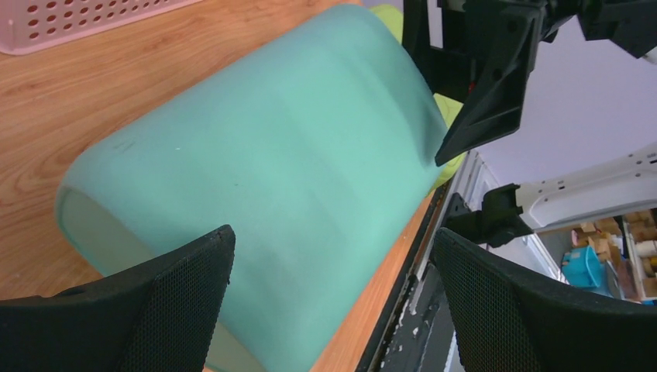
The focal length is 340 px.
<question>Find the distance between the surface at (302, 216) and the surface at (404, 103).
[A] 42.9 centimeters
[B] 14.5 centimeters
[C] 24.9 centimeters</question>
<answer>[B] 14.5 centimeters</answer>
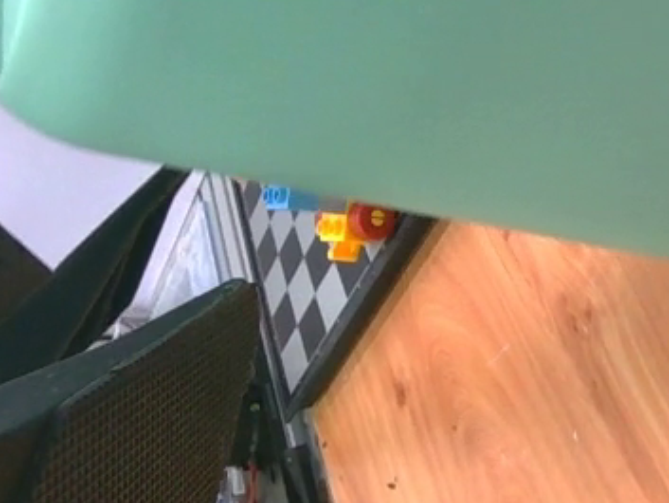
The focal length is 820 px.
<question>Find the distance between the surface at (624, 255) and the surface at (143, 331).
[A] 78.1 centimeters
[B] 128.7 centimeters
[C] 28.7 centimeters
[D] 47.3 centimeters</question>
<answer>[C] 28.7 centimeters</answer>
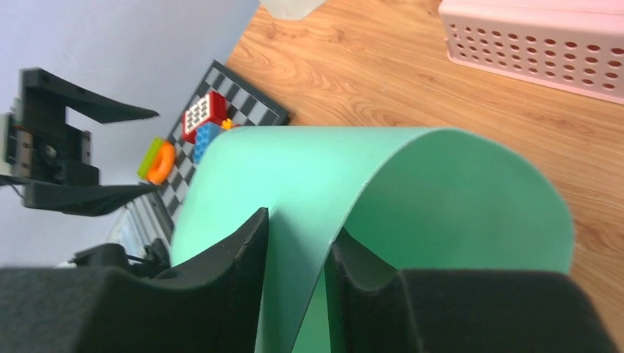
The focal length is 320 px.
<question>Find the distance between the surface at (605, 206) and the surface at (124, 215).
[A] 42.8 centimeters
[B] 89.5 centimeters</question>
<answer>[B] 89.5 centimeters</answer>
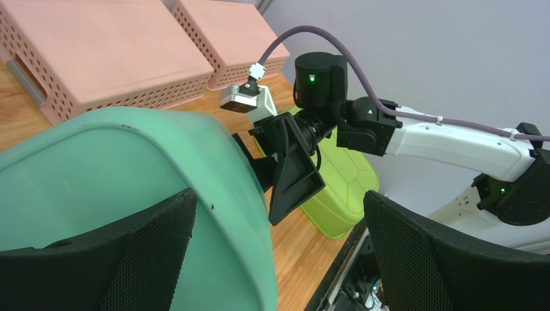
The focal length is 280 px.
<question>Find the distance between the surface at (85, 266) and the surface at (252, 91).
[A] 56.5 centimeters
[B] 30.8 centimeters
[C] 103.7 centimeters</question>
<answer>[B] 30.8 centimeters</answer>
